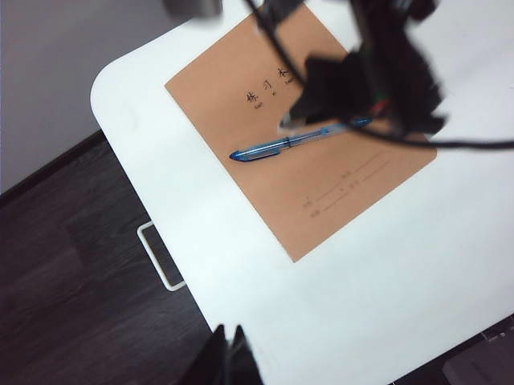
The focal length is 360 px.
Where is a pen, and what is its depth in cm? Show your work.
Pixel: (268, 148)
Opposite edges: (232, 159), (370, 121)
Size in pixels = sqrt((370 - 232)**2 + (159 - 121)**2) = 143 px
Actual size ~ 15.0 cm
Distance from the camera = focal length * actual size / size in pixels = 360 * 15.0 / 143 = 37.8 cm
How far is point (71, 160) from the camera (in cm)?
125.1
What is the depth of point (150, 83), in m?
0.437
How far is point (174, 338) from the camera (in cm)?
110.8
